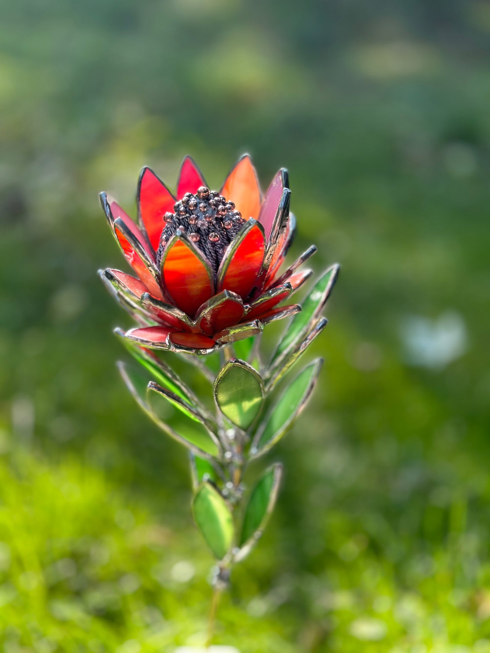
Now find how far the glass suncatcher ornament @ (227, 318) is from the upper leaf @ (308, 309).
around 2.7 inches
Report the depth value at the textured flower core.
around 17.8 inches
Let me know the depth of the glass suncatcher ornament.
around 17.5 inches
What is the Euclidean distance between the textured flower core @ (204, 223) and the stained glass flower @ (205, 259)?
around 1.2 inches
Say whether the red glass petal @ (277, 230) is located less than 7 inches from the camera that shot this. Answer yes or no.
no
